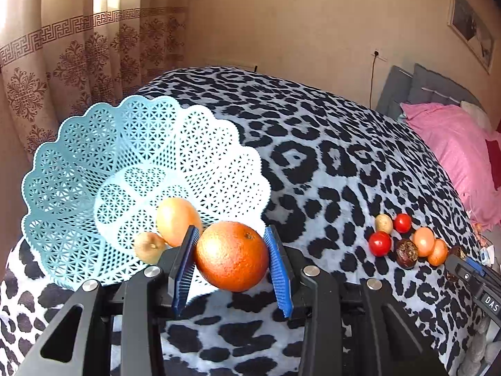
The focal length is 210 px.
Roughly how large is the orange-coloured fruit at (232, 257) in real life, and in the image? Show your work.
Real span ~ 3.6 cm
Opposite edges: (198, 240), (265, 273)
Span in pixels = sqrt((265 - 198)**2 + (273 - 240)**2) = 75 px
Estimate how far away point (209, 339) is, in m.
0.126
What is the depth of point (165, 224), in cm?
16.2
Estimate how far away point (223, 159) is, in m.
0.223
